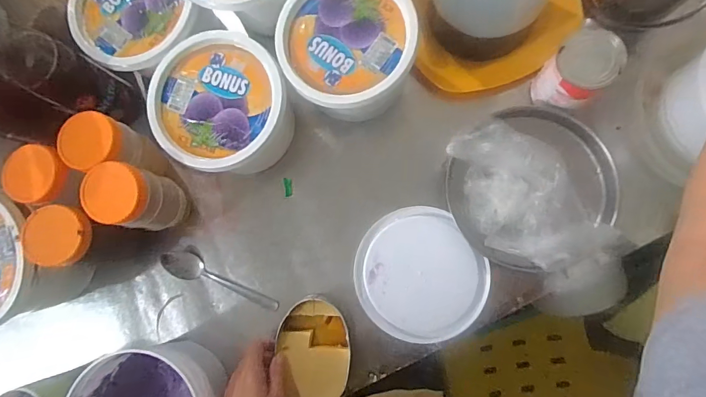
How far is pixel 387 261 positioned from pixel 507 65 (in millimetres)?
319

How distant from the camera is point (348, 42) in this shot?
0.49 m

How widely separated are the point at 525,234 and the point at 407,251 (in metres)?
0.15

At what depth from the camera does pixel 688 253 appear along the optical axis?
28.5 centimetres

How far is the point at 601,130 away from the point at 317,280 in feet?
1.49

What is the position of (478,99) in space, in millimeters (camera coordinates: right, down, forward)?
(183, -145, 582)

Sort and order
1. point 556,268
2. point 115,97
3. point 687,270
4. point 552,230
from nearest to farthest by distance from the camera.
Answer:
point 687,270, point 556,268, point 552,230, point 115,97

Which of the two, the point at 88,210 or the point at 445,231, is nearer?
the point at 88,210

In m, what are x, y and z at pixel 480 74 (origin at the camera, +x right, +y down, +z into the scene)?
(0.179, -0.174, 0.561)

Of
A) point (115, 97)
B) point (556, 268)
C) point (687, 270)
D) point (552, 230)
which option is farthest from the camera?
point (115, 97)

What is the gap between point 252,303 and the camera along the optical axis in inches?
22.33

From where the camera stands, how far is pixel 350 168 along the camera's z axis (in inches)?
22.90

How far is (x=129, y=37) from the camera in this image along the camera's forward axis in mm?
536

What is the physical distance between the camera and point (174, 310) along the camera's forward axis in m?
0.58

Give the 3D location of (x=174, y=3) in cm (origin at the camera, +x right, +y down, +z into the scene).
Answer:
(-23.3, -25.5, 52.2)

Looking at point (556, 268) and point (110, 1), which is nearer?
point (556, 268)

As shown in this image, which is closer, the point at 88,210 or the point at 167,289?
the point at 88,210

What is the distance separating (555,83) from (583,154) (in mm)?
102

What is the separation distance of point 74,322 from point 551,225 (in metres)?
0.75

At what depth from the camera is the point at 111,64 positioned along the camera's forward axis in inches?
20.63

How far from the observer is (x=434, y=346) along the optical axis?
20.78 inches

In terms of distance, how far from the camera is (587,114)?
568mm

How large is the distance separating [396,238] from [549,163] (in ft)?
0.70
